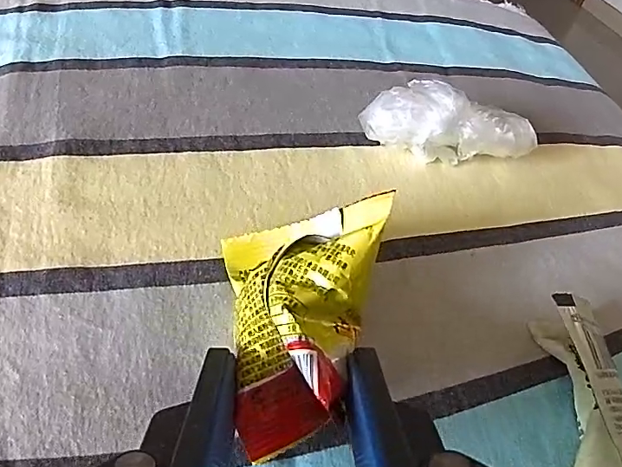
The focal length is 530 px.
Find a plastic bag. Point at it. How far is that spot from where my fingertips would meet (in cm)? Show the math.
Where the fingertips would meet: pixel (294, 365), depth: about 13.1 cm
Plastic bag: pixel (428, 118), depth: about 18.2 cm
Ahead = object depth - fingertip depth = 18.2 - 13.1 = 5.1 cm
Right of the fingertips: about 4.7 cm
Down from the fingertips: about -7.3 cm
Distance = sqrt(ahead^2 + right^2 + down^2) = sqrt(5.1^2 + 4.7^2 + (-7.3)^2) = 10.1 cm
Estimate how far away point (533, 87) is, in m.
0.264
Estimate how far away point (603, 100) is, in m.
0.282
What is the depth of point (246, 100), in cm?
19.9
